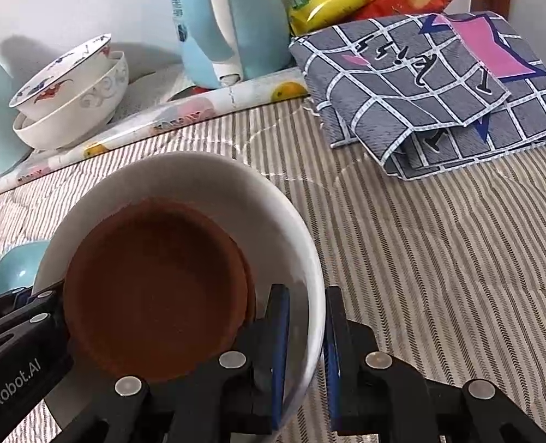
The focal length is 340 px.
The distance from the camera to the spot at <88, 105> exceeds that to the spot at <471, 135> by 8.1 cm.
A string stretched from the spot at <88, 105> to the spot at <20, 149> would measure 21.3 cm.
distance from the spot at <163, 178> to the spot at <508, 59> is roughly 34.9 cm
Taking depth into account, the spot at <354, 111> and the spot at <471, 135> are 11.9 cm apart.
